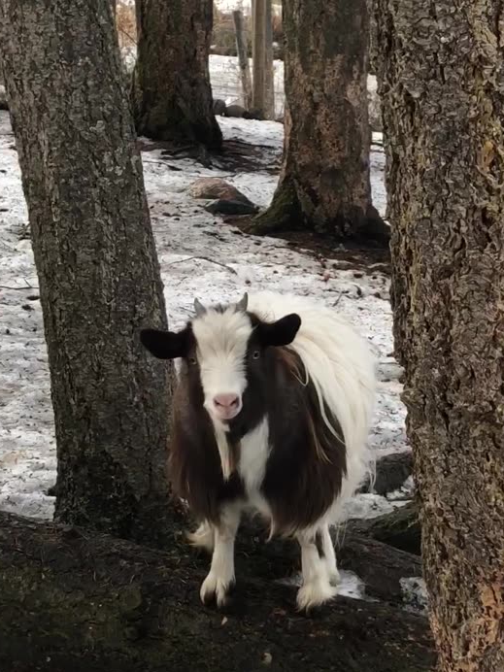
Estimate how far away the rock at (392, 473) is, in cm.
521.5
